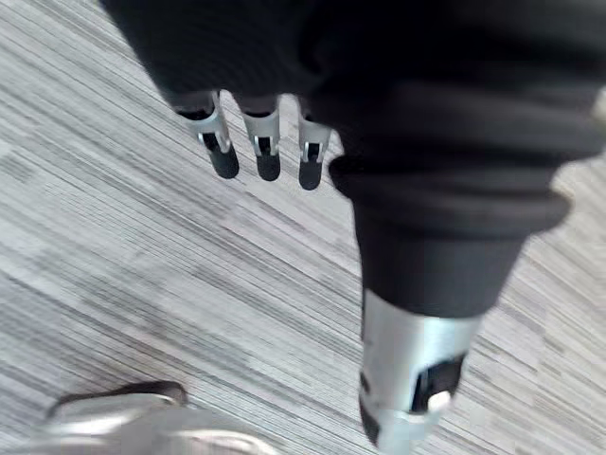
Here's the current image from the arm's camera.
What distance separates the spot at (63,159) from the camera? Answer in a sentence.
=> That's 45.9 centimeters.
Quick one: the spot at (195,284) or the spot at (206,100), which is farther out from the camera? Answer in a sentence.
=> My answer is the spot at (195,284).
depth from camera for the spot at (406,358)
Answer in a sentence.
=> It's roughly 6.2 centimeters from the lens.
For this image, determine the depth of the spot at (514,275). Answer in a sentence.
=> The spot at (514,275) sits about 72.1 centimeters away.
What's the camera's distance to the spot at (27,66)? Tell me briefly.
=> Roughly 46.9 centimeters from the viewpoint.
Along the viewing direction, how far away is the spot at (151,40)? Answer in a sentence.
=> The spot at (151,40) sits about 6.3 centimeters away.
